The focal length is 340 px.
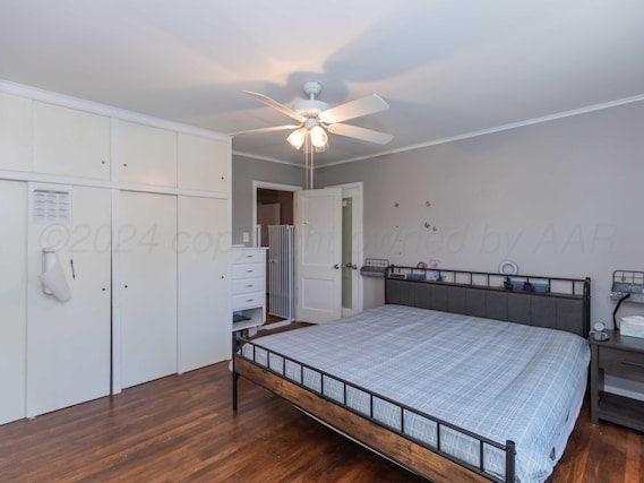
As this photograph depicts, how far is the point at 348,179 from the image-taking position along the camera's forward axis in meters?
5.01

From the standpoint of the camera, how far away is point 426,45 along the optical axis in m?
2.03

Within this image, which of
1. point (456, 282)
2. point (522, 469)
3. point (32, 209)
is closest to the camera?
point (522, 469)

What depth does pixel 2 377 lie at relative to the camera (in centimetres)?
260

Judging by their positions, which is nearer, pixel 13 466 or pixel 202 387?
pixel 13 466

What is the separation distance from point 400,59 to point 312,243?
10.8 ft

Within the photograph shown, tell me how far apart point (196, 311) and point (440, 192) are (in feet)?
10.0

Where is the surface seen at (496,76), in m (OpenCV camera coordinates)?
(1.24, -1.17, 2.42)

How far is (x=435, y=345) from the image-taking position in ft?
8.55

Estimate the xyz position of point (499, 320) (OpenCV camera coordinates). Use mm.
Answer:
(1767, 787, 3382)

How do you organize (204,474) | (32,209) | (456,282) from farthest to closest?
(456,282) → (32,209) → (204,474)

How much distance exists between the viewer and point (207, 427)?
8.36ft

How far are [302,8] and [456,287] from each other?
9.88ft

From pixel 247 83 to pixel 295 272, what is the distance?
3.40 metres

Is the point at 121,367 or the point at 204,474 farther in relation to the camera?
the point at 121,367

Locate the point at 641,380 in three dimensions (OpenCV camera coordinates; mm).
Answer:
(2601, 1135, 2756)

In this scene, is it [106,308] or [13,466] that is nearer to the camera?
[13,466]

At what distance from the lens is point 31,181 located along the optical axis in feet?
8.85

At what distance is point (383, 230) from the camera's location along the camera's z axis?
4.57 metres

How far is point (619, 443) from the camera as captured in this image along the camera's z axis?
2.30 meters

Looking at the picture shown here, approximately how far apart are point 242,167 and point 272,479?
374cm

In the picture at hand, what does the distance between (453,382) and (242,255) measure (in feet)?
9.87

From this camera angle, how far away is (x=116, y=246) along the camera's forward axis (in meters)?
3.13
